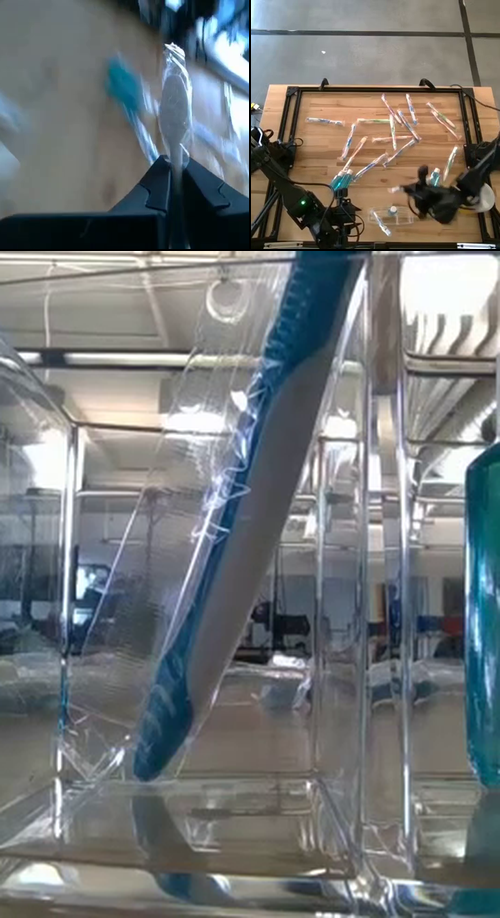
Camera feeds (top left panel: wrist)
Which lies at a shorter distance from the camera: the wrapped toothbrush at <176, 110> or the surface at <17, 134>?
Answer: wrapped toothbrush at <176, 110>
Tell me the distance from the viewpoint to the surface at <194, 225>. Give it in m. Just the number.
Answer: 0.074
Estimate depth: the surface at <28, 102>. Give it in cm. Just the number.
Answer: 31.2
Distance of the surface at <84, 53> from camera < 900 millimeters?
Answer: Yes.
